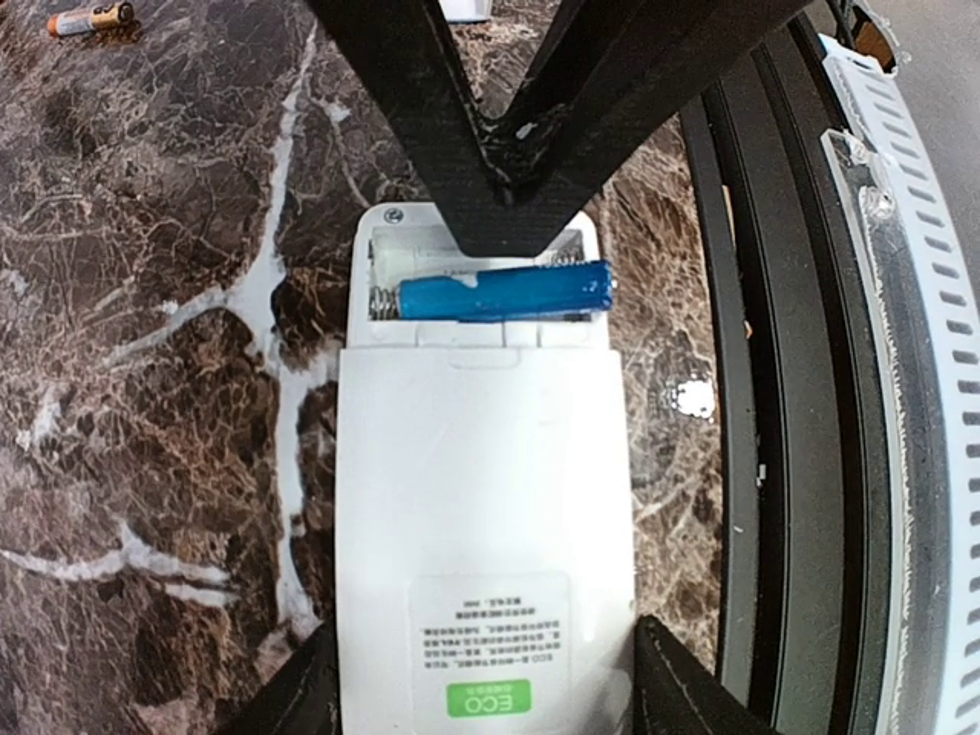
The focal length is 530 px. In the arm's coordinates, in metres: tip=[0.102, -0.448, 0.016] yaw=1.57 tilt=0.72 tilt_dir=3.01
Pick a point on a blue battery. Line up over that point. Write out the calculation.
Blue battery: pixel (536, 291)
Where the gripper would land: (489, 647)
Error right in the picture ~ 0.009 m
Error up in the picture ~ 0.067 m
Picture right, in the arm's axes = (cos(yaw), sin(yaw)) = (cos(1.57), sin(1.57)) = (0.001, 1.000)
Picture up, in the arm's axes = (-sin(yaw), cos(yaw)) = (-1.000, 0.001)
Move = error right * picture right + error up * picture up = 0.009 * (0.001, 1.000) + 0.067 * (-1.000, 0.001) = (-0.067, 0.009) m
Target = tip + move = (0.102, -0.448) + (-0.067, 0.009) = (0.035, -0.439) m
Distance to move = sqrt((-0.067)**2 + 0.009**2) = 0.068 m
Lined up before the move (within 0.02 m)? 0.068 >= 0.02, so no
